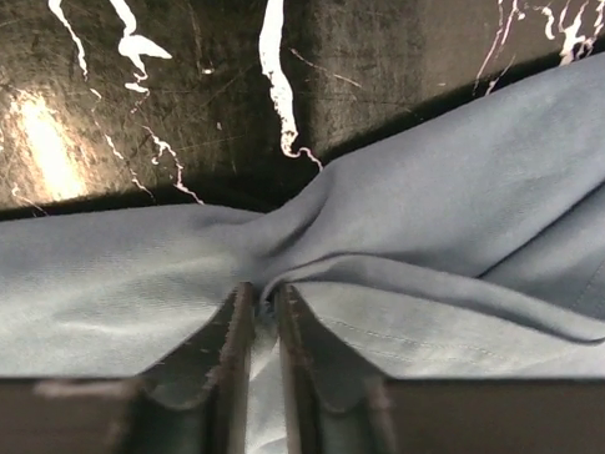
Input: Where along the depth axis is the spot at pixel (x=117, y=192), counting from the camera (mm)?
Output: 149
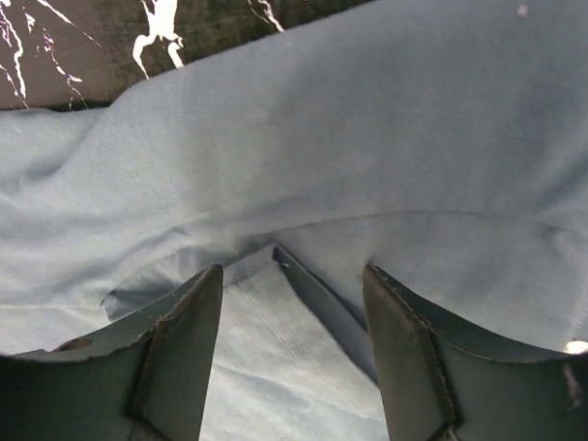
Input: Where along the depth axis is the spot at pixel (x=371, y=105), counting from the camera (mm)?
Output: 130
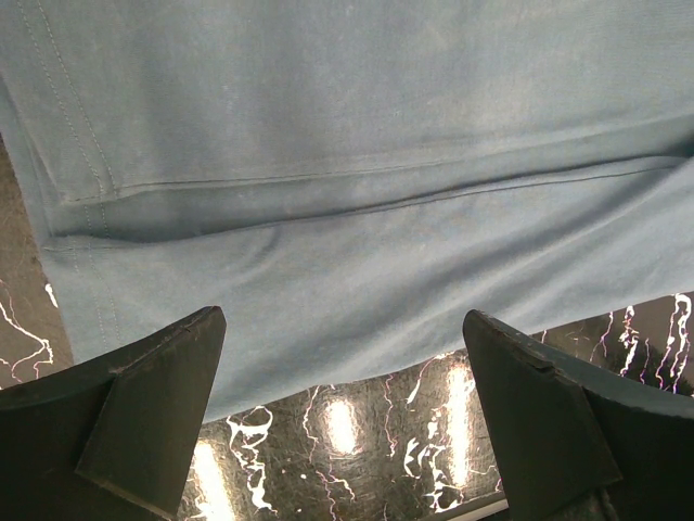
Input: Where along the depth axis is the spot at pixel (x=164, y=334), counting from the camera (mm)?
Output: 112
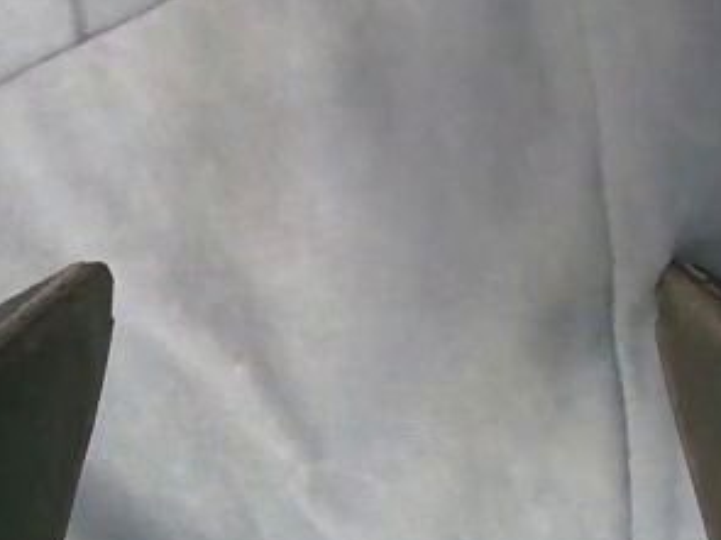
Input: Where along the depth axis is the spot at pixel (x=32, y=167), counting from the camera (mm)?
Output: 212
